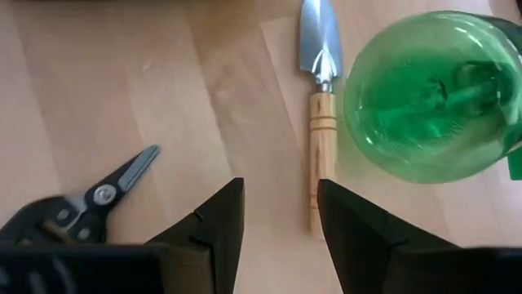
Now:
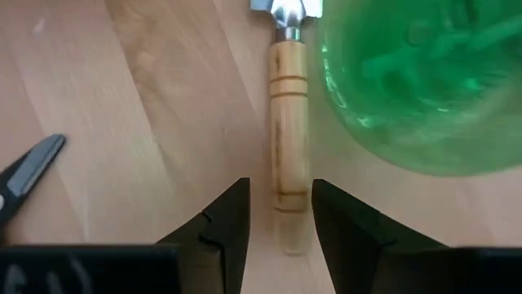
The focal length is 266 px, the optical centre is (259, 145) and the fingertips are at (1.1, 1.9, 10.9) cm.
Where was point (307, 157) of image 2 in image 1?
[336, 172]
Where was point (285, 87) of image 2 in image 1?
[323, 124]
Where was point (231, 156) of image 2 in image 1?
[280, 168]
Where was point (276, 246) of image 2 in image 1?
[312, 235]
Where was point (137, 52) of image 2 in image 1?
[216, 90]
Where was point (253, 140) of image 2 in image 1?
[294, 156]
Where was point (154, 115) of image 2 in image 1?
[226, 137]
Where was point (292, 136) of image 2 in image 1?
[326, 157]
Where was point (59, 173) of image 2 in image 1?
[153, 176]
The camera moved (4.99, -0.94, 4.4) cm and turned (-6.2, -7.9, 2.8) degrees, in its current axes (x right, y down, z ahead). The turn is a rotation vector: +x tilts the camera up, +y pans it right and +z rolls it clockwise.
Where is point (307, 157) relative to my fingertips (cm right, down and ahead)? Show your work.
In image 1: (336, 172)
Lens distortion: small
Without the rotation = (336, 172) rotated by (6.2, 7.9, -2.8) degrees = (378, 139)
Shift in x = 378 - 307 = 71 px
Pixels from centre = 378 - 259 = 119 px
Depth = (focal length · move right - pixels from centre · move ahead) / shift = (266 · 4.99 - 119 · 4.4) / 71 = (1327.34 - 523.6) / 71 = 803.74 / 71 = 11.3 cm
Right of the camera = (x - centre x) · depth / focal length = (307 - 259) · 11.3 / 266 = 2.0 cm
Down from the camera = (y - centre y) · depth / focal length = (157 - 145) · 11.3 / 266 = 0.5 cm
From the fingertips = (right, down, depth) - fingertips = (2.0, 0.5, 11.3) - (1.1, 1.9, 10.9) = (0.9, -1.4, 0.4) cm
Is that point where the fingertips would close? maybe
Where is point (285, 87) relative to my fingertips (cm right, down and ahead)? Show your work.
In image 1: (323, 124)
Lens distortion: small
Without the rotation = (323, 124) rotated by (6.2, 7.9, -2.8) degrees = (363, 89)
Shift in x = 363 - 285 = 78 px
Pixels from centre = 363 - 259 = 104 px
Depth = (focal length · move right - pixels from centre · move ahead) / shift = (266 · 4.99 - 104 · 4.4) / 78 = (1327.34 - 457.6) / 78 = 869.74 / 78 = 11.2 cm
Right of the camera = (x - centre x) · depth / focal length = (285 - 259) · 11.2 / 266 = 1.1 cm
Down from the camera = (y - centre y) · depth / focal length = (87 - 145) · 11.2 / 266 = -2.4 cm
From the fingertips = (right, down, depth) - fingertips = (1.1, -2.4, 11.2) - (1.1, 1.9, 10.9) = (0.0, -4.3, 0.3) cm
Is that point where the fingertips would close? no
